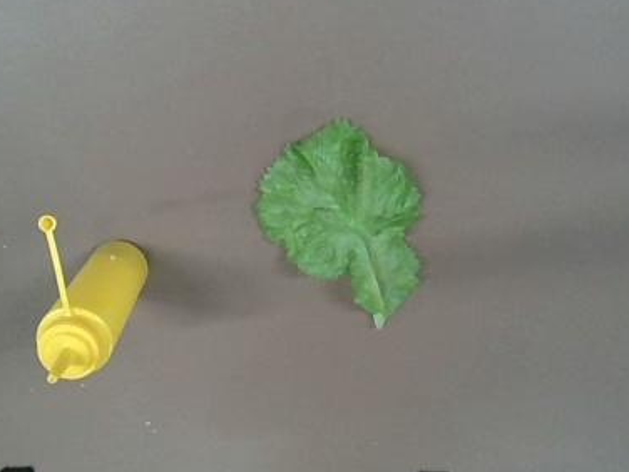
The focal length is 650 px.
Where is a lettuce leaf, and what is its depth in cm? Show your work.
Location: (340, 210)
Edges: (279, 155), (419, 277)
Apparent span = sqrt((419 - 279)^2 + (277 - 155)^2) = 186 px
Physical span ≈ 14.8 cm
Depth = focal length * physical span / apparent span = 650 * 14.8 / 186 = 51.7 cm
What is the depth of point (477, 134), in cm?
49.1
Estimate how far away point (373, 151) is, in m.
0.49
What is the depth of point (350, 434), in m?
0.58
